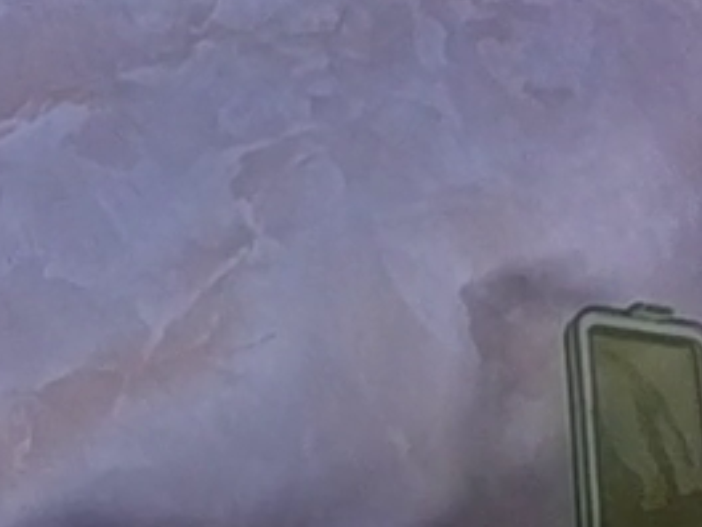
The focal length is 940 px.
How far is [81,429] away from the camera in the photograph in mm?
129

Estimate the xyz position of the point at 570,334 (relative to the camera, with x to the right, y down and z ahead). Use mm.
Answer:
(34, 11, 142)

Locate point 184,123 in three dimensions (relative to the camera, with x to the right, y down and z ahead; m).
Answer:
(-0.028, -0.024, 0.156)

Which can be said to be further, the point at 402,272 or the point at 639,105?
the point at 639,105

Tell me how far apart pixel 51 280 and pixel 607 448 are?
8.6 cm

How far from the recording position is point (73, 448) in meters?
0.127

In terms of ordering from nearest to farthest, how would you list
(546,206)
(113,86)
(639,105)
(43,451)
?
(43,451) < (113,86) < (546,206) < (639,105)

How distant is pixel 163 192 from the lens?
14.9 cm

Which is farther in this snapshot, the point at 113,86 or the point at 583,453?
the point at 113,86

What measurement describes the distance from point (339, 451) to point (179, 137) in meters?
0.058

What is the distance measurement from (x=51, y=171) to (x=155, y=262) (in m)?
0.022

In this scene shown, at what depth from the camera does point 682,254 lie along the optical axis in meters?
0.184

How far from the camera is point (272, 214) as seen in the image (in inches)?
6.10

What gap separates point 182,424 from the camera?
0.134 meters

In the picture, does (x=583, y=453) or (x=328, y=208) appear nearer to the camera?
(x=583, y=453)

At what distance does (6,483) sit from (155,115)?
0.066m

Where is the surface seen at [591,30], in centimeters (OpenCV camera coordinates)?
(5.5, -5.2, 20.4)

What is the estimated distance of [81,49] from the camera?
15.5cm

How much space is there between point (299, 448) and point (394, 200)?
0.049 m

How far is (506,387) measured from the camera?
0.511 ft

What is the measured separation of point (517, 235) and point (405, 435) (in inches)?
1.80

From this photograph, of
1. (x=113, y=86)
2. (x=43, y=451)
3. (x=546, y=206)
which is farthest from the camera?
(x=546, y=206)

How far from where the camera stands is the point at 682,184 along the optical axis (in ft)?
0.632
